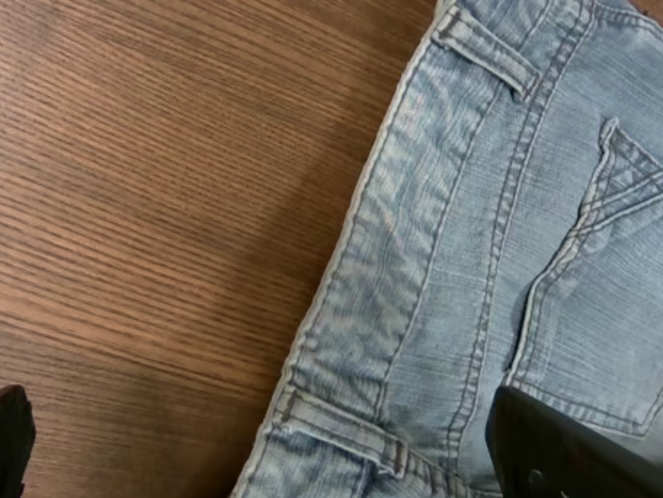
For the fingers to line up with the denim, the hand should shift 11.7 cm to the right.
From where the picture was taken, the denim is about 20.9 cm away.
